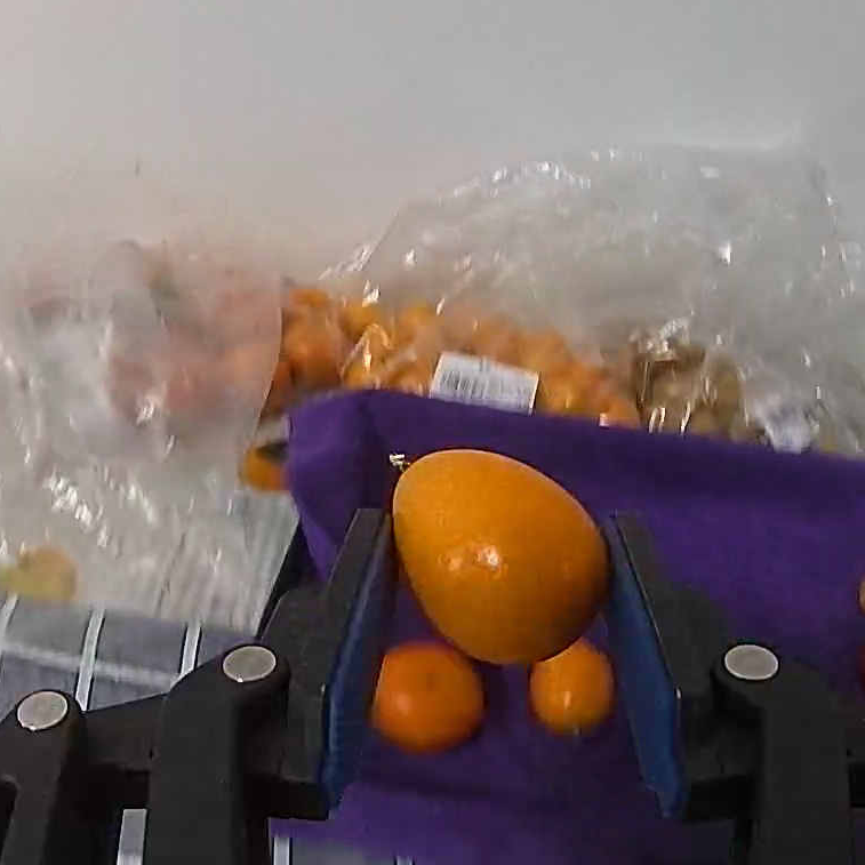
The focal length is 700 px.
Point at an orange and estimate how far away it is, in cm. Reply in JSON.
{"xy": [505, 560], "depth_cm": 10.0}
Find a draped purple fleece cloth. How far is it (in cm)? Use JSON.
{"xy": [771, 535], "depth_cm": 33.6}
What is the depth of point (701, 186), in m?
0.340
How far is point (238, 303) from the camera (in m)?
0.365
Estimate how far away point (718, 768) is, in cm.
6.5
